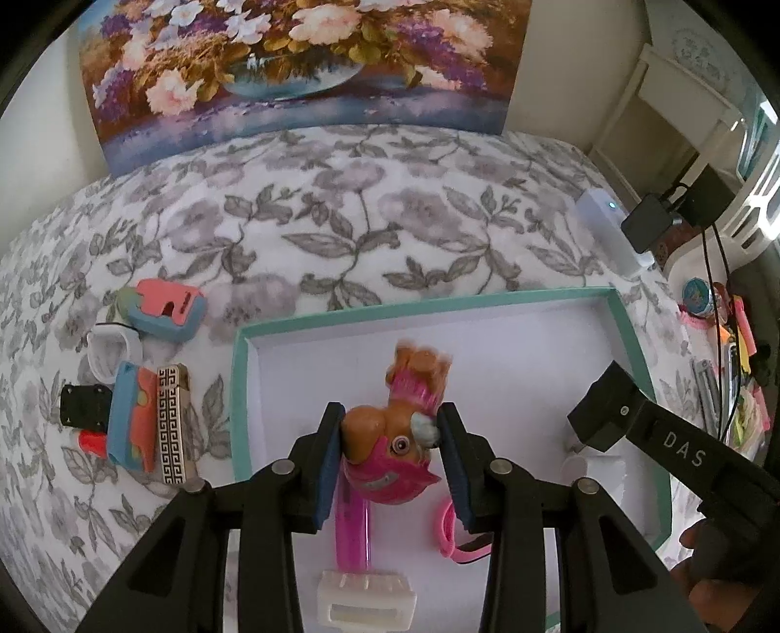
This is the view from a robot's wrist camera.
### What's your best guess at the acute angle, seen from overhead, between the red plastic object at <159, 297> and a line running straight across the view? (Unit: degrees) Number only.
14

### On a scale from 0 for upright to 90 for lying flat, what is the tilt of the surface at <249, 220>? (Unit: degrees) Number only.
90

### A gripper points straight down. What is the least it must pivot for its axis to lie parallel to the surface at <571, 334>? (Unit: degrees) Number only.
88

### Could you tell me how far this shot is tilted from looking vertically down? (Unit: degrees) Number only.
27

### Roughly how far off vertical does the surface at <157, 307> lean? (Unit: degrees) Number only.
86

